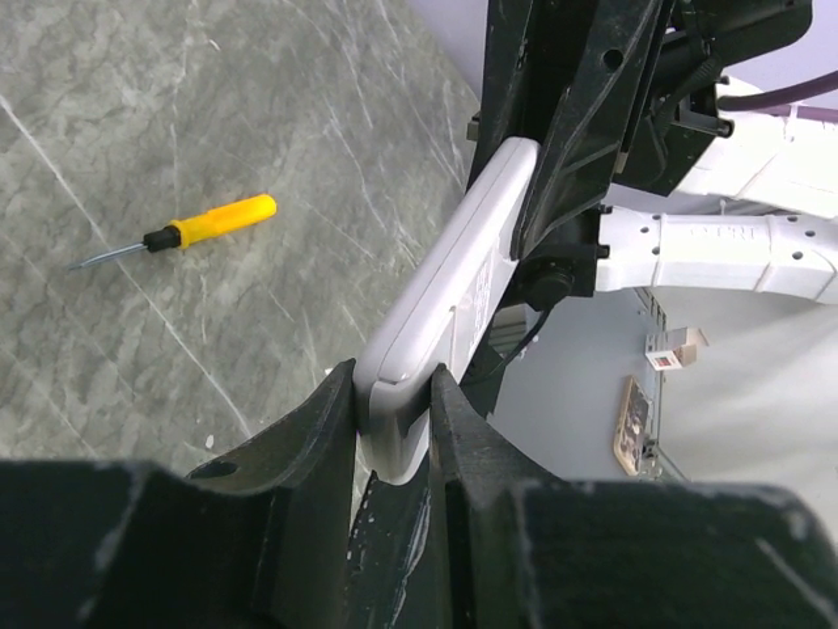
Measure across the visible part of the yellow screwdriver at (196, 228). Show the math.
Real size ≈ 13.9 cm
Opposite edges: (70, 266), (275, 206)
Size in pixels = √((275 - 70)² + (266 - 206)²) = 214 px
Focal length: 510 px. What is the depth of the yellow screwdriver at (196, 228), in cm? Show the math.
Depth = focal length × real size / size in pixels = 510 × 13.9 / 214 = 33.1 cm
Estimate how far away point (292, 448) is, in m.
0.09
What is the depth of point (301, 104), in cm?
43.4
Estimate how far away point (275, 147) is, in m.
0.41
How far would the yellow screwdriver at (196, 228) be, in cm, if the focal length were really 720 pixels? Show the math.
Depth = focal length × real size / size in pixels = 720 × 13.9 / 214 = 46.8 cm
